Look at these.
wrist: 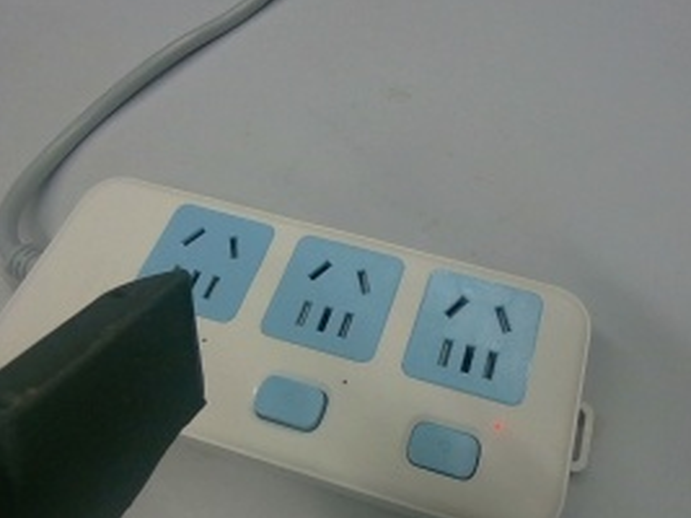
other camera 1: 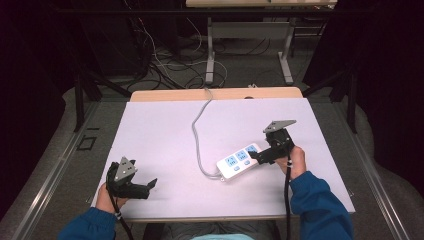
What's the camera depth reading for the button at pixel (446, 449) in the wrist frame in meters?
0.143 meters.
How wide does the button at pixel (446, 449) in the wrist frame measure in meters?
0.011 meters.
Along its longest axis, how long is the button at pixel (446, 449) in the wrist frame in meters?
0.018 meters.
